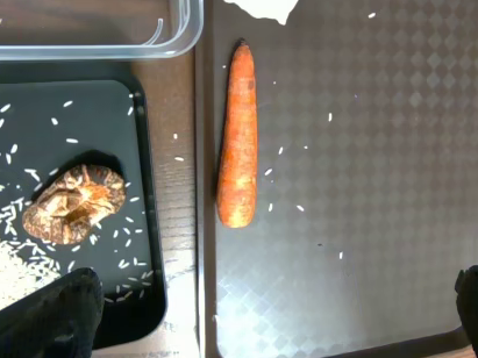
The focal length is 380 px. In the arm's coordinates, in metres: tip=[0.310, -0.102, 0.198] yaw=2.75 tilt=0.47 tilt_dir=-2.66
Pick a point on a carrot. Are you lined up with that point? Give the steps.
Carrot: at (237, 172)
Going straight down, the gripper lands at: (198, 173)
Offset right in the image ≈ 0.026 m
Offset up in the image ≈ 0.002 m
Image right, in the arm's axes = (cos(yaw), sin(yaw)) = (cos(2.75), sin(2.75)) = (-0.924, 0.382)
Image up, in the arm's axes = (-sin(yaw), cos(yaw)) = (-0.382, -0.924)
Move = offset right * image right + offset up * image up = 0.026 * (-0.924, 0.382) + 0.002 * (-0.382, -0.924) = (-0.025, 0.008) m
Target = tip + move = (0.310, -0.102) + (-0.025, 0.008) = (0.285, -0.094) m
Length of the move = sqrt((-0.025)^2 + 0.008^2) = 0.026 m
Lined up (within 0.02 m)? 0.026 >= 0.02, so no
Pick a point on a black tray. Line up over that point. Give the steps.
Black tray: at (100, 85)
Going straight down, the gripper lands at: (198, 173)
Offset right in the image ≈ -0.066 m
Offset up in the image ≈ 0.064 m
Image right, in the arm's axes = (cos(yaw), sin(yaw)) = (cos(2.75), sin(2.75)) = (-0.924, 0.382)
Image up, in the arm's axes = (-sin(yaw), cos(yaw)) = (-0.382, -0.924)
Move = offset right * image right + offset up * image up = -0.066 * (-0.924, 0.382) + 0.064 * (-0.382, -0.924) = (0.037, -0.084) m
Target = tip + move = (0.310, -0.102) + (0.037, -0.084) = (0.347, -0.186) m
Length of the move = sqrt(0.037^2 + (-0.084)^2) = 0.092 m
Lined up to begin with (within 0.02 m)? 0.092 >= 0.02, so no
